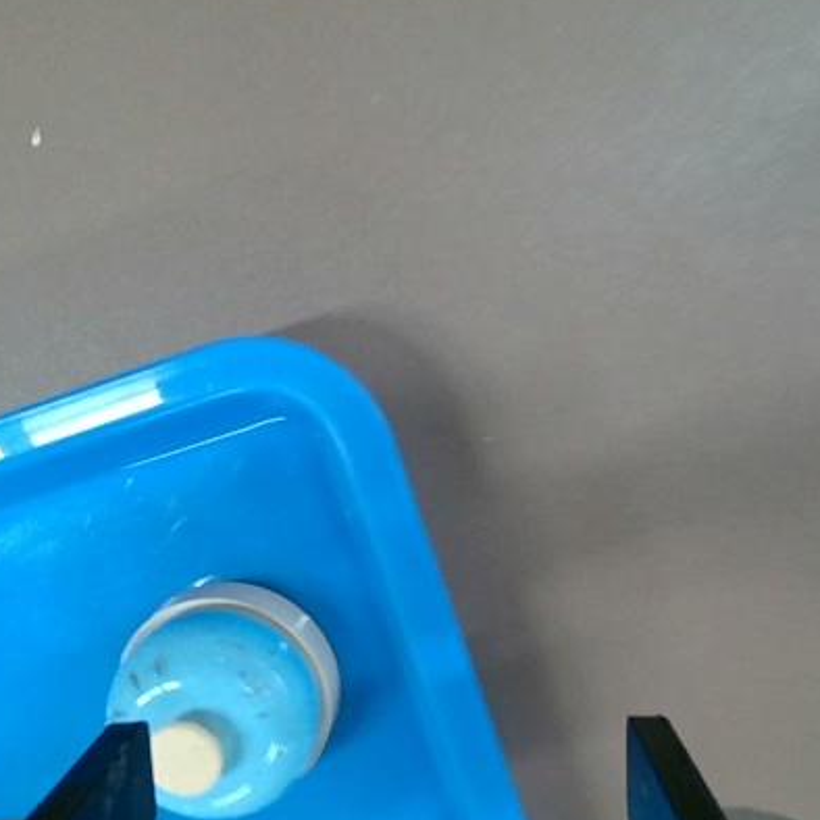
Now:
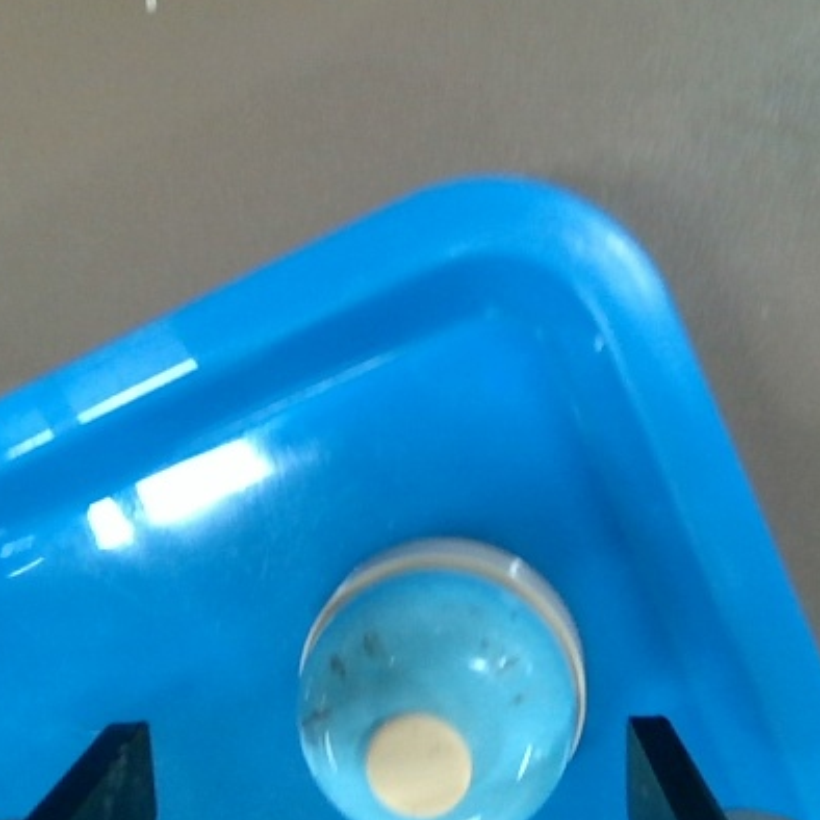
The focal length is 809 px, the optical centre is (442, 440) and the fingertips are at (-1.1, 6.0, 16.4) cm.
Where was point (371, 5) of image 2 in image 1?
[213, 169]
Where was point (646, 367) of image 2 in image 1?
[374, 490]
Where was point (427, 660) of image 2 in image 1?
[198, 682]
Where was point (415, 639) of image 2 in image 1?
[191, 665]
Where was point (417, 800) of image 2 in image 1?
[183, 783]
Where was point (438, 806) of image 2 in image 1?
[196, 788]
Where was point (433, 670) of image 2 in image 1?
[202, 689]
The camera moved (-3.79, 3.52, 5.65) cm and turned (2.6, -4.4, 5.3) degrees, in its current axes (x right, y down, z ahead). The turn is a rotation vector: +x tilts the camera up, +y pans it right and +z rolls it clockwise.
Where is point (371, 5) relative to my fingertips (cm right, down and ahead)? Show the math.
In image 1: (213, 169)
Lens distortion: small
Corrected for the turn = (213, 169) rotated by (-2.6, 4.4, -5.3) degrees = (260, 233)
Disparity in y = 233 - 5 = 228 px
Pixels from centre = 233 - 440 = -207 px
Depth = (focal length * move down - pixels from centre * move ahead) / disparity = (809 * 3.52 - (-207) * 5.65) / 228 = (2847.68 - (-1169.55)) / 228 = 4017.23 / 228 = 17.6 cm
Right of the camera = (x - centre x) * depth / focal length = (371 - 442) * 17.6 / 809 = -1.5 cm
Down from the camera = (y - centre y) * depth / focal length = (5 - 440) * 17.6 / 809 = -9.5 cm
From the fingertips = (right, down, depth) - fingertips = (-1.5, -9.5, 17.6) - (-1.1, 6.0, 16.4) = (-0.4, -15.5, 1.2) cm
If I closed now, would that point be between the fingertips? no
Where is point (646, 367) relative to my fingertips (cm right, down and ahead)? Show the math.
In image 1: (374, 490)
Lens distortion: small
Corrected for the turn = (374, 490) rotated by (-2.6, 4.4, -5.3) degrees = (443, 530)
Disparity in x = 443 - 646 = -203 px
Pixels from centre = 443 - 442 = 1 px
Depth = (focal length * move right - pixels from centre * move ahead) / disparity = (809 * (-3.79) - 1 * 5.65) / (-203) = (-3066.11 - 5.65) / (-203) = -3071.76 / (-203) = 15.1 cm
Right of the camera = (x - centre x) * depth / focal length = (646 - 442) * 15.1 / 809 = 3.8 cm
Down from the camera = (y - centre y) * depth / focal length = (367 - 440) * 15.1 / 809 = -1.4 cm
From the fingertips = (right, down, depth) - fingertips = (3.8, -1.4, 15.1) - (-1.1, 6.0, 16.4) = (4.9, -7.4, -1.3) cm
If I closed now, would that point be between the fingertips? no
